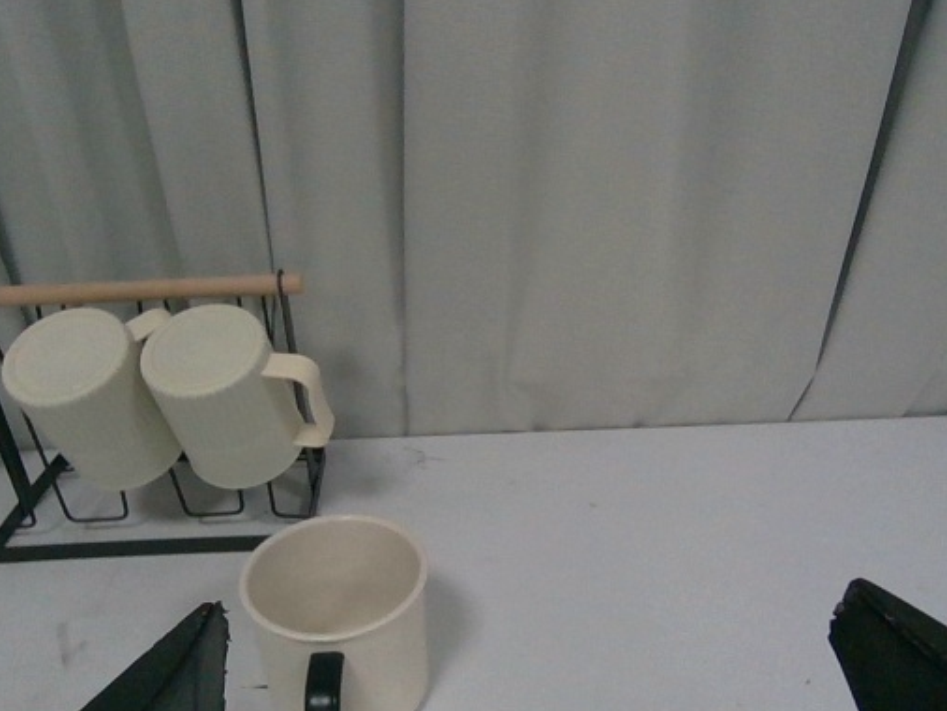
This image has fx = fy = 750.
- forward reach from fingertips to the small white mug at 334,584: 10.3 inches
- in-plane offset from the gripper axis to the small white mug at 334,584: 2.8 inches left, 8.8 inches down
